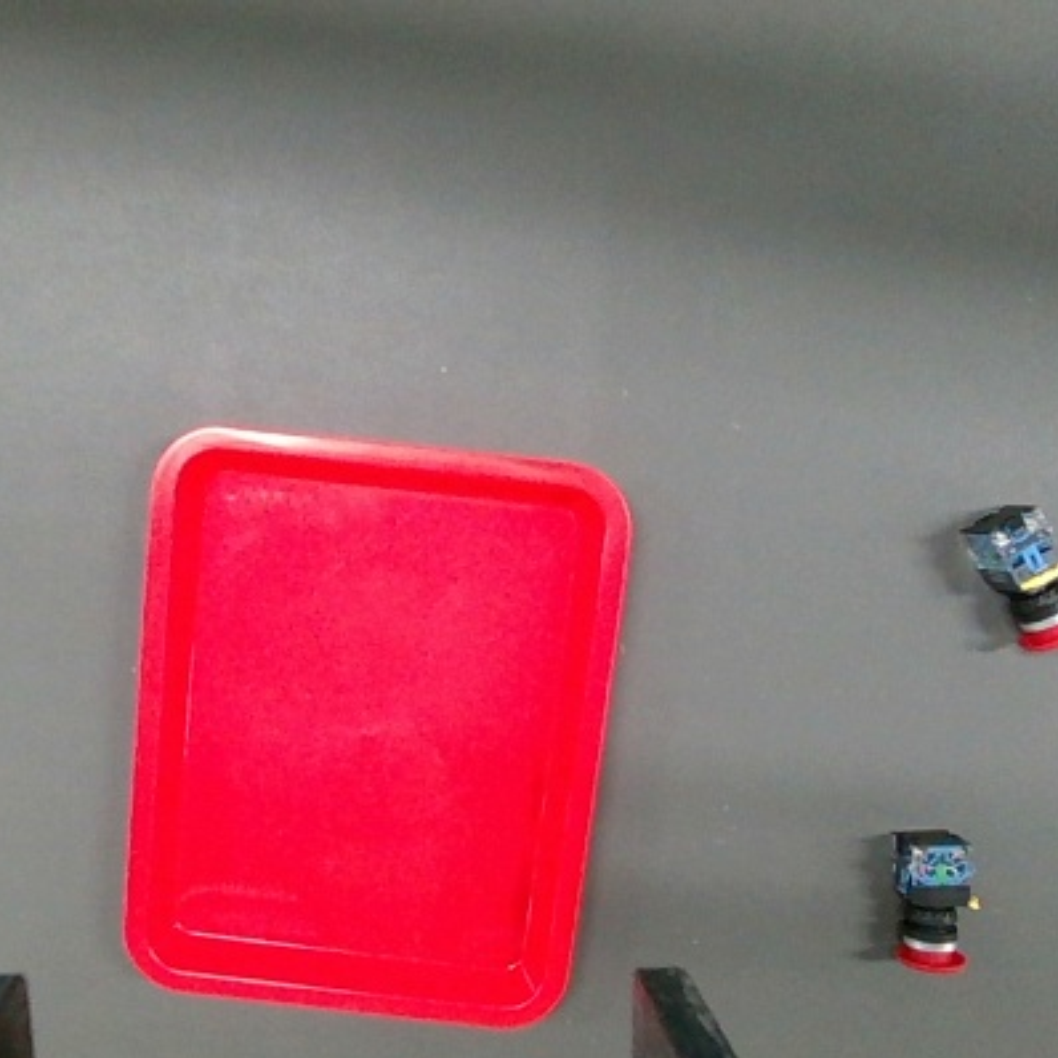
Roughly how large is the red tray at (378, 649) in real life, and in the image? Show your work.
Physical span ≈ 34.0 cm
Opposite edges: (338, 1006), (398, 443)
Span in the image = √((398 - 338)² + (1006 - 443)²) = 566 px
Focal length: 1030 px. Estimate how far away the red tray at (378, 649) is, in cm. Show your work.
Distance = focal length × physical span / span in the image = 1030 × 34.0 / 566 = 61.9 cm
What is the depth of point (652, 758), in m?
0.62
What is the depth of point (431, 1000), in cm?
62.9
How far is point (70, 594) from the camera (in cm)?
61.1
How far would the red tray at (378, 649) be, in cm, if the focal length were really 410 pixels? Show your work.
Distance = focal length × physical span / span in the image = 410 × 34.0 / 566 = 24.6 cm
